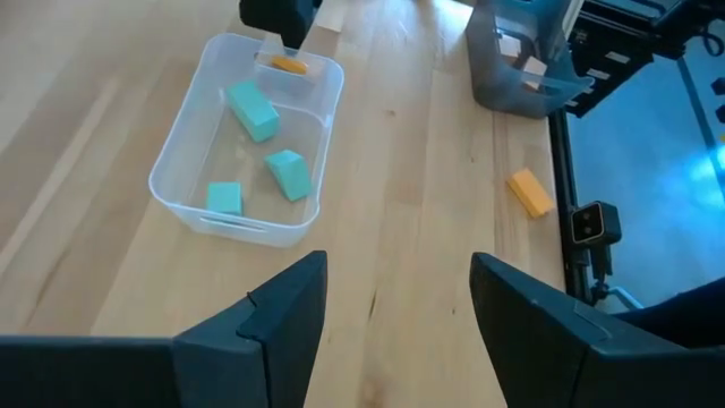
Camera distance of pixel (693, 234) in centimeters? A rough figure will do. 174 centimeters
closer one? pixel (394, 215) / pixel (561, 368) Pixel (561, 368)
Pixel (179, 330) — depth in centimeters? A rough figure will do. 32 centimeters
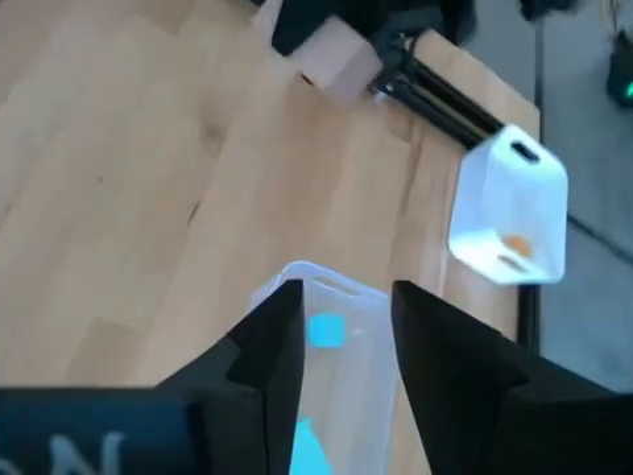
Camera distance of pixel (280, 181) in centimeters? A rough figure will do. 49 centimeters
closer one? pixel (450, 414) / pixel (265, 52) Pixel (450, 414)
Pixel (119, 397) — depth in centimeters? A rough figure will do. 3 centimeters
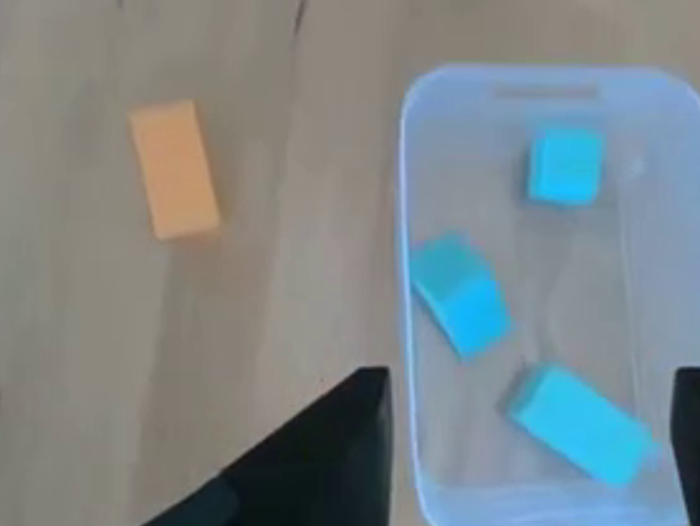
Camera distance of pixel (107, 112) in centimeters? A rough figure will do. 42 centimeters
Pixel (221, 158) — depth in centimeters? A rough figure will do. 42 centimeters
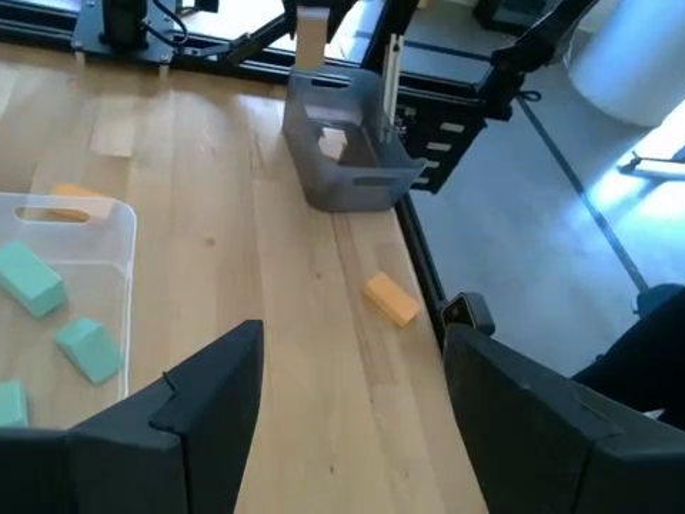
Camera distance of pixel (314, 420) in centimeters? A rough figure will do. 42 centimeters
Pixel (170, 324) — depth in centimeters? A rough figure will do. 43 centimeters
